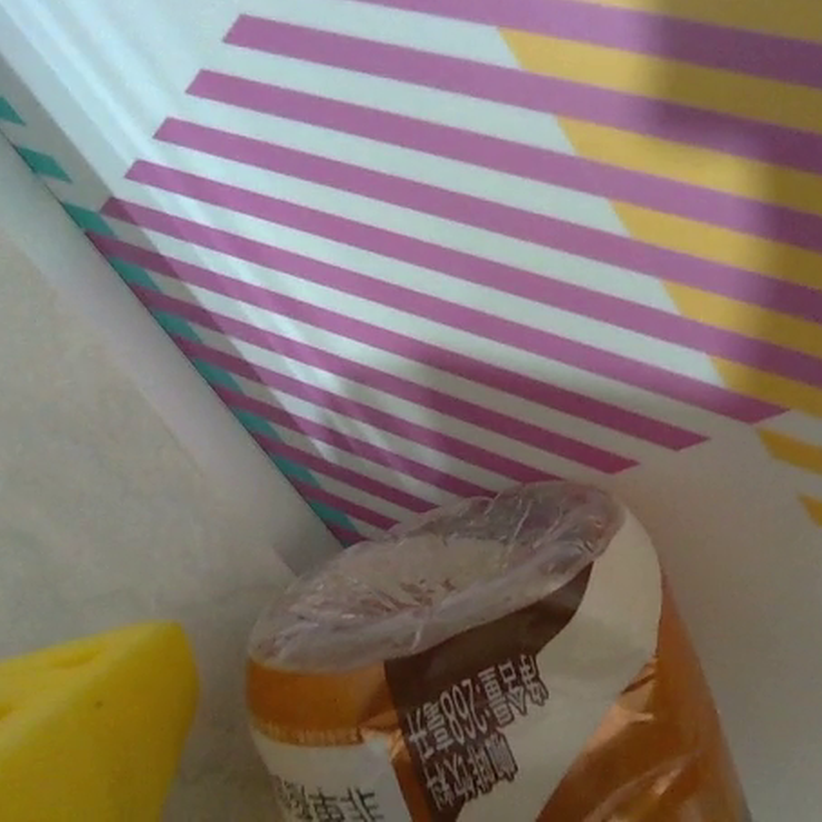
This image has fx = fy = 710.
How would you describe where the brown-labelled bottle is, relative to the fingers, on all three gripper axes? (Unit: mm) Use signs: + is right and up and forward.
(-6, 14, -8)
